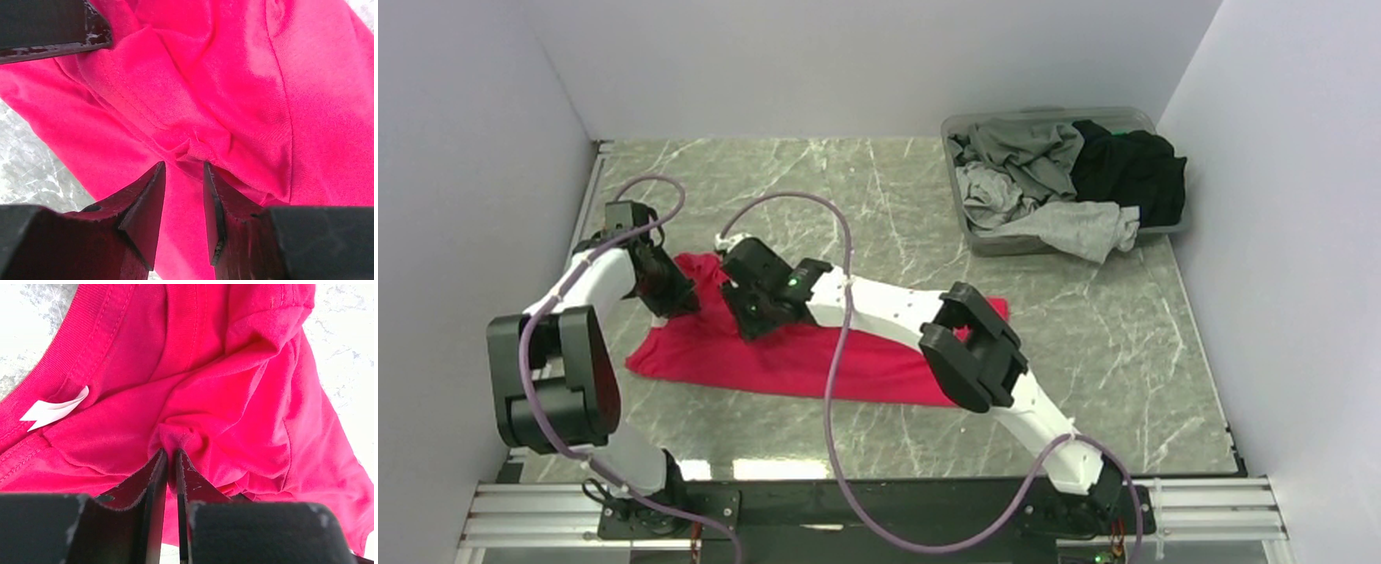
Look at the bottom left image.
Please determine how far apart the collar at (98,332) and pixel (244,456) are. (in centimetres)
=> 13.6 cm
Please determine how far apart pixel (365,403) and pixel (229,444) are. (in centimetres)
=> 16.5 cm
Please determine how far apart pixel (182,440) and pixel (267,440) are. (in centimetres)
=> 6.9 cm
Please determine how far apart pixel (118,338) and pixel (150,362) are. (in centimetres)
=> 2.5 cm
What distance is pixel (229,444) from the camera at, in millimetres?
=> 190 mm
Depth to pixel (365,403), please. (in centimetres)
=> 25.0 cm
